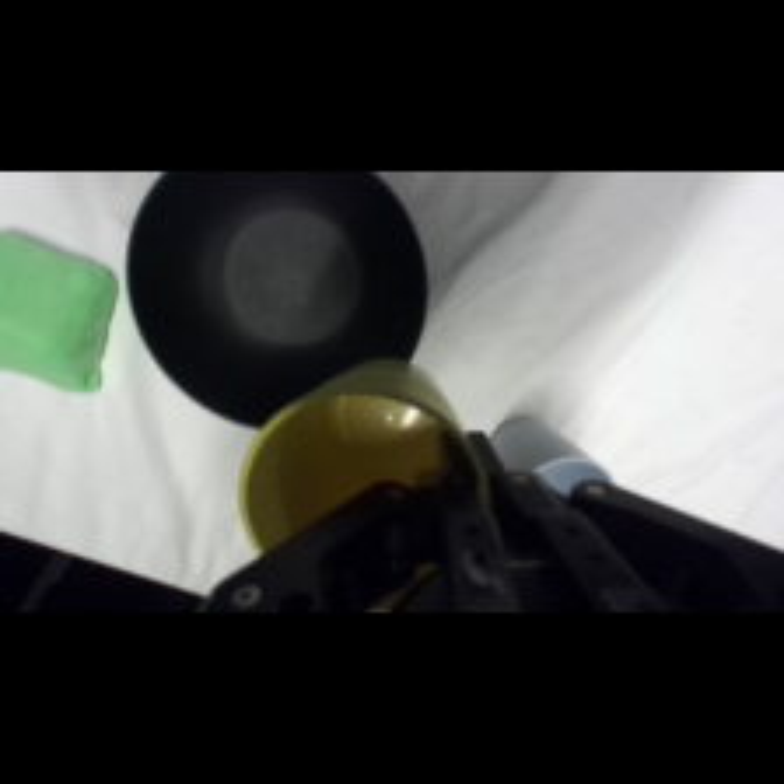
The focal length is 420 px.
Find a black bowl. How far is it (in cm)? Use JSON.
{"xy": [250, 292], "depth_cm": 30.4}
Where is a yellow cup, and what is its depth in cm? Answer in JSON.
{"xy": [390, 435], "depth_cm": 20.1}
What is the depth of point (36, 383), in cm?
32.0
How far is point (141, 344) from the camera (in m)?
0.316
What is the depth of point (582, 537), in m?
0.087
